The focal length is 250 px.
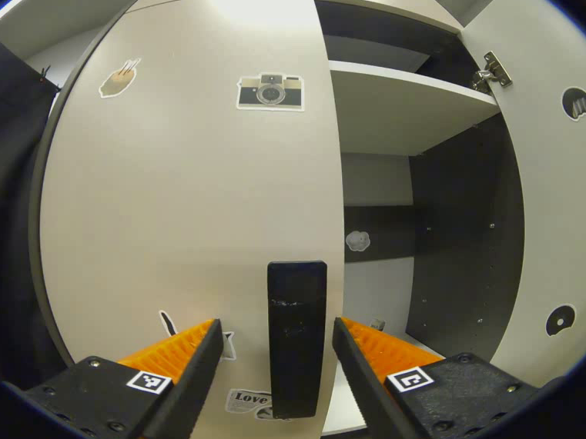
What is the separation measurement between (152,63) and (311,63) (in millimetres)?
142

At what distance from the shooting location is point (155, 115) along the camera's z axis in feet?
0.490

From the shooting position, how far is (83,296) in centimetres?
13.7

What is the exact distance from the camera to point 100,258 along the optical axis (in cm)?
14.1

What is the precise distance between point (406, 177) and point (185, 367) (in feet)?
1.693

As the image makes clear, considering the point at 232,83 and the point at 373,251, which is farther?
the point at 373,251

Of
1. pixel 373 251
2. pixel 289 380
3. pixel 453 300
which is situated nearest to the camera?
pixel 289 380

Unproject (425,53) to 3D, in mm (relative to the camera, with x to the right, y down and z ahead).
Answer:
(238, -315, 284)

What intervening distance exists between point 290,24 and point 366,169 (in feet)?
1.167

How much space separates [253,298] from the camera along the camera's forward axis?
0.153m

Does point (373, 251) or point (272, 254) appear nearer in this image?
point (272, 254)

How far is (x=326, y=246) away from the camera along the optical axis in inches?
6.21

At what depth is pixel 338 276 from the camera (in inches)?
6.19

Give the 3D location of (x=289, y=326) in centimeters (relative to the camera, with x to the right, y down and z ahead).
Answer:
(-0.1, 6.6, 12.1)

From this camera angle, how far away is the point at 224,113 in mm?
155

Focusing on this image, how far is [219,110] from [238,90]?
0.024 meters

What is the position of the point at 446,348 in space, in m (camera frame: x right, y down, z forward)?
(0.283, 0.275, 0.327)

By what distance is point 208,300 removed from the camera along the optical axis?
15.0cm

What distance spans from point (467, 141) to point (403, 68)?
204mm

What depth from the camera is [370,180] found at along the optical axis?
474 millimetres

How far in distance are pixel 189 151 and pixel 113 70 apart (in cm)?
14.6

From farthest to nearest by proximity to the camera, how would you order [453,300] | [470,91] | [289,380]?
[453,300]
[470,91]
[289,380]
